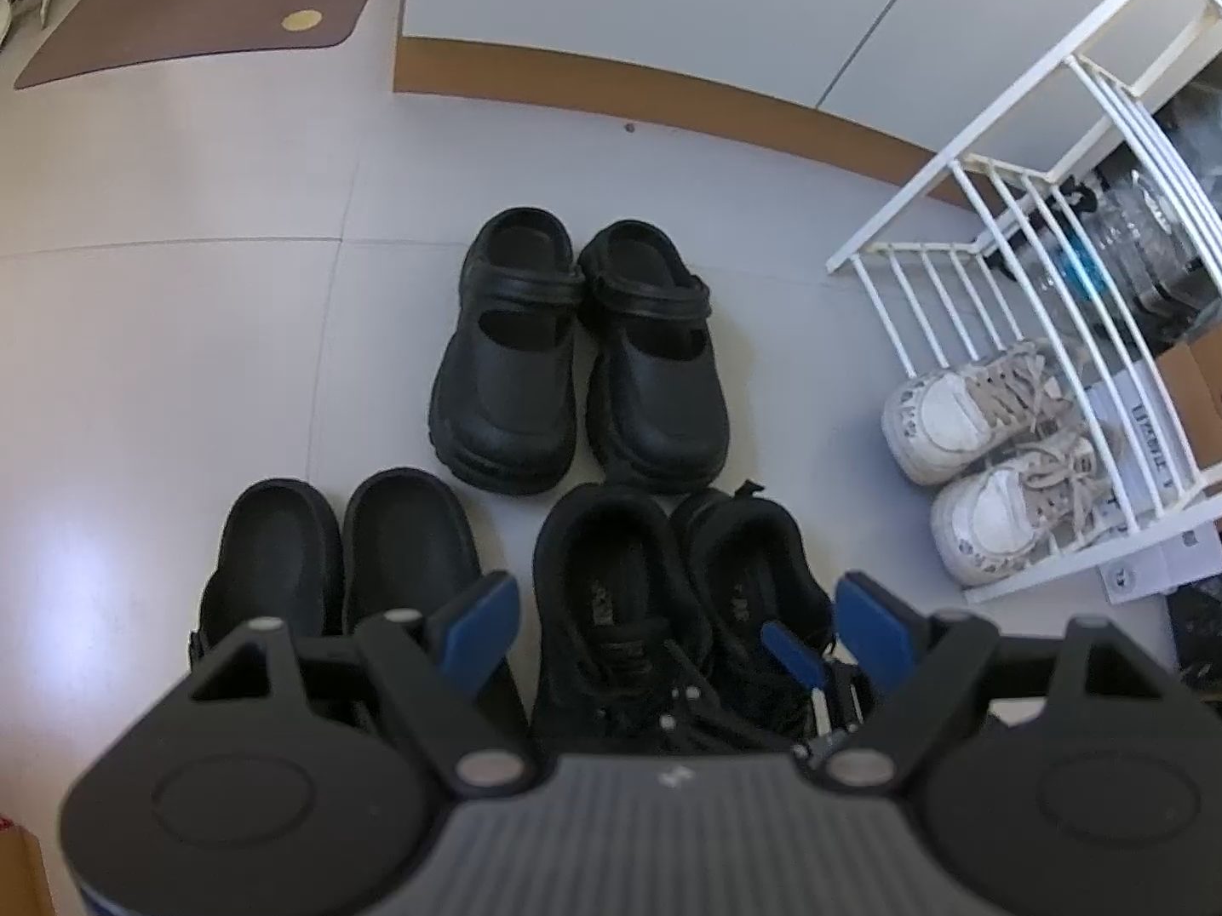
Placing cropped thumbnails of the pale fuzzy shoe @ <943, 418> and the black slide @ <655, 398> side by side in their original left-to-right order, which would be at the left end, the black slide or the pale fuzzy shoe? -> the black slide
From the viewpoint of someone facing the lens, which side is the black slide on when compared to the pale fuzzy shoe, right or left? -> right
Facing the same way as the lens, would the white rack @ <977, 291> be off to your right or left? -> right
